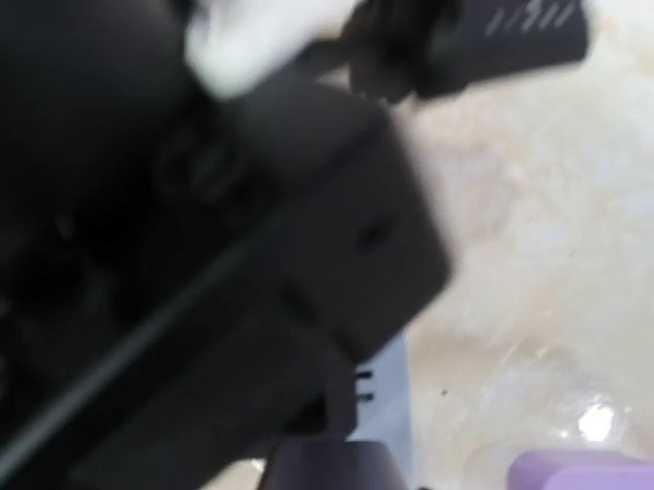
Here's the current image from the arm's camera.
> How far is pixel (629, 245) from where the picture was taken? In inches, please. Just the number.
7.1
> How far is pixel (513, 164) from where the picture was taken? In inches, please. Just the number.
7.4
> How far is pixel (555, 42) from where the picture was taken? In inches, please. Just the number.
3.7
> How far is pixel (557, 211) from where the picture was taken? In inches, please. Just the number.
7.3
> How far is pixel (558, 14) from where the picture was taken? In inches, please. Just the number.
3.6
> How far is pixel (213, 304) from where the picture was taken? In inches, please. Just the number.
1.6
